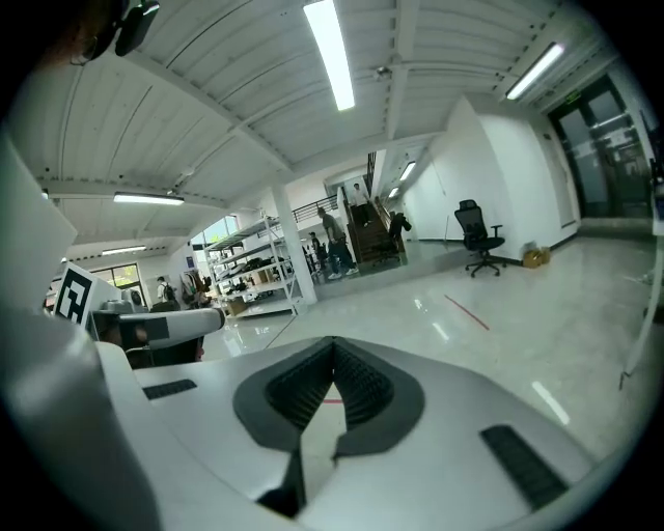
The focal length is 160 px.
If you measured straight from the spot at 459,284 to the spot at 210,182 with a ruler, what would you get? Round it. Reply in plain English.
Best guess: 15 feet.
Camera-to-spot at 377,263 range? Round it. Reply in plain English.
The depth is 13 feet.
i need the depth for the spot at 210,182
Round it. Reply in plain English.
Close to 8 feet.
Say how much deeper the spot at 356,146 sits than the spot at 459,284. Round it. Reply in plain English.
Roughly 2 feet.
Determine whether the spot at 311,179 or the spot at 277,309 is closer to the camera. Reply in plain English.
The spot at 277,309 is the nearer one.
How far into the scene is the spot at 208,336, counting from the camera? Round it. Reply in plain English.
9 feet, roughly.
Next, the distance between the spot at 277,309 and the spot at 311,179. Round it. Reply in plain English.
Straight line: 23 feet.
